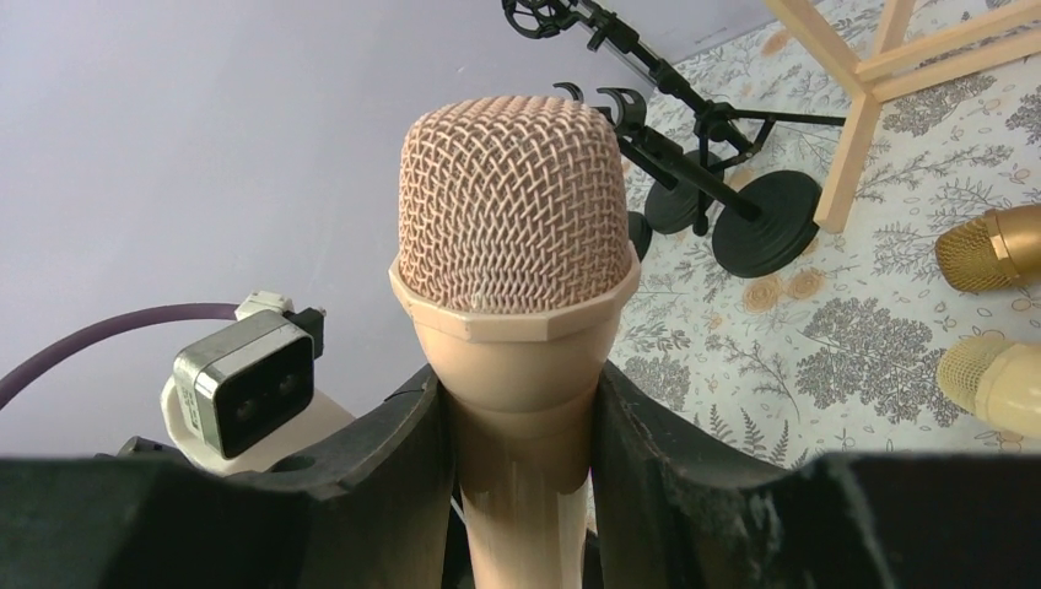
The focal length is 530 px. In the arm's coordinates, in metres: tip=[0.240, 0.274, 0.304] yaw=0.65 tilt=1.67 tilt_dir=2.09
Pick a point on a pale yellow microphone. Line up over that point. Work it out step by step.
Pale yellow microphone: at (988, 368)
Going straight down, the gripper lands: below the picture
Gap right in the picture ~ 0.068 m
Gap up in the picture ~ 0.081 m
Picture right, in the arm's axes = (cos(yaw), sin(yaw)) = (cos(0.65), sin(0.65)) = (0.796, 0.605)
Picture up, in the arm's axes = (-sin(yaw), cos(yaw)) = (-0.605, 0.796)
Move = gap right * picture right + gap up * picture up = 0.068 * (0.796, 0.605) + 0.081 * (-0.605, 0.796) = (0.005, 0.106) m
Target = tip + move = (0.240, 0.274) + (0.005, 0.106) = (0.245, 0.380) m
Distance to move = sqrt(0.005**2 + 0.106**2) = 0.106 m
Lined up already (within 0.02 m)? 0.106 >= 0.02, so no
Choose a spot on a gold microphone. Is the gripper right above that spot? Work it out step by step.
Gold microphone: at (988, 250)
Going straight down, the gripper lands: below the picture
Gap right in the picture ~ 0.107 m
Gap up in the picture ~ 0.144 m
Picture right, in the arm's axes = (cos(yaw), sin(yaw)) = (cos(0.65), sin(0.65)) = (0.796, 0.605)
Picture up, in the arm's axes = (-sin(yaw), cos(yaw)) = (-0.605, 0.796)
Move = gap right * picture right + gap up * picture up = 0.107 * (0.796, 0.605) + 0.144 * (-0.605, 0.796) = (-0.002, 0.179) m
Target = tip + move = (0.240, 0.274) + (-0.002, 0.179) = (0.238, 0.453) m
Distance to move = sqrt((-0.002)**2 + 0.179**2) = 0.179 m
Lined up (within 0.02 m)? 0.179 >= 0.02, so no
